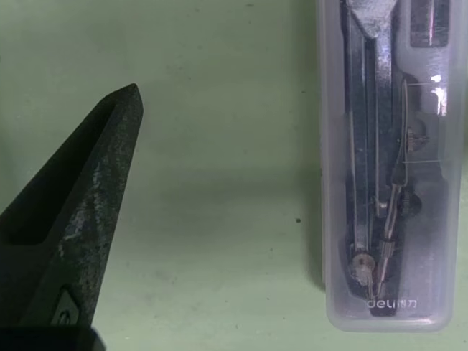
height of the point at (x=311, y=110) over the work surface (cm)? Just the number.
0.0
